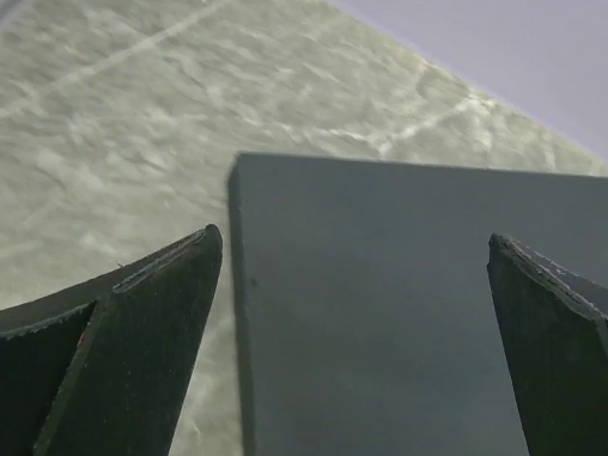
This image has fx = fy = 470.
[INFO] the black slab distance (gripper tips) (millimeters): 209
